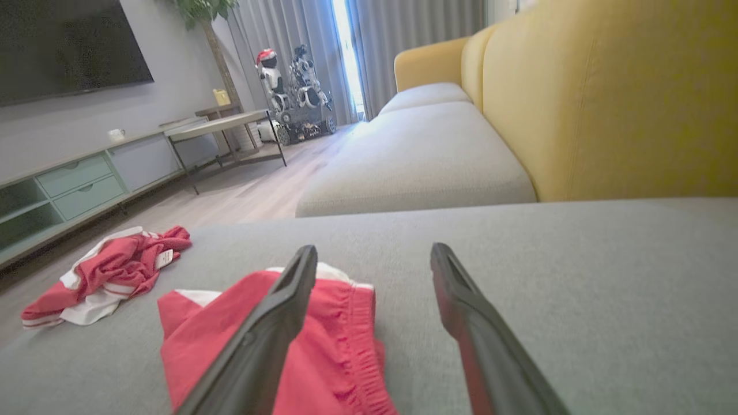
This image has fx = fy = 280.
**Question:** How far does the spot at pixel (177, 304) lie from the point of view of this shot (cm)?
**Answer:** 26.1 cm

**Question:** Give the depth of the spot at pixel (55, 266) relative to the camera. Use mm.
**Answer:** 1543 mm

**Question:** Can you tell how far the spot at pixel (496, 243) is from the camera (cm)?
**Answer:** 32.4 cm

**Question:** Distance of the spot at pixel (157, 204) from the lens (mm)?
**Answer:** 2224 mm

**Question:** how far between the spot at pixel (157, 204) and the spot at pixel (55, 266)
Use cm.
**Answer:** 80.5 cm

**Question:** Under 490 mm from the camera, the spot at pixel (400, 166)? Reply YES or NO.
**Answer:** NO

